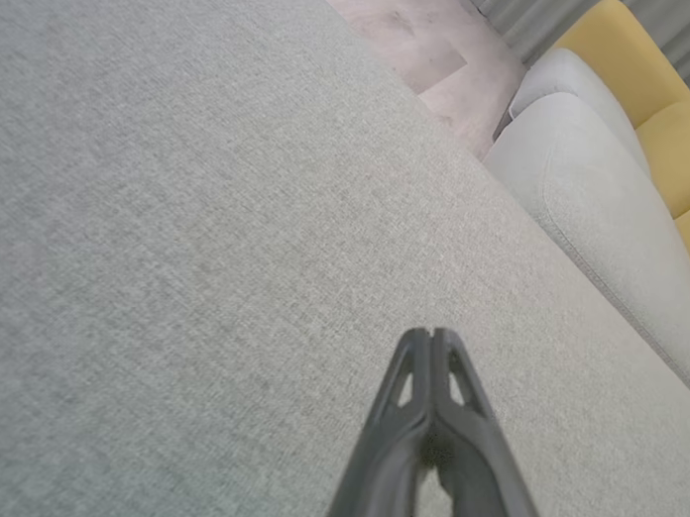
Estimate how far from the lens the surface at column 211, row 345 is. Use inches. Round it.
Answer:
6
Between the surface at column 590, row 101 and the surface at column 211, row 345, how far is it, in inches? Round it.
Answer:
70
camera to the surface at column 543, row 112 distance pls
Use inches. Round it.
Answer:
47
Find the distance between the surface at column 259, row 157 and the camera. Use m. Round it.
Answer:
0.22
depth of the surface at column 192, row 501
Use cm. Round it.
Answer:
13
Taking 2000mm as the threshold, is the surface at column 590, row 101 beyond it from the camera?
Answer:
no
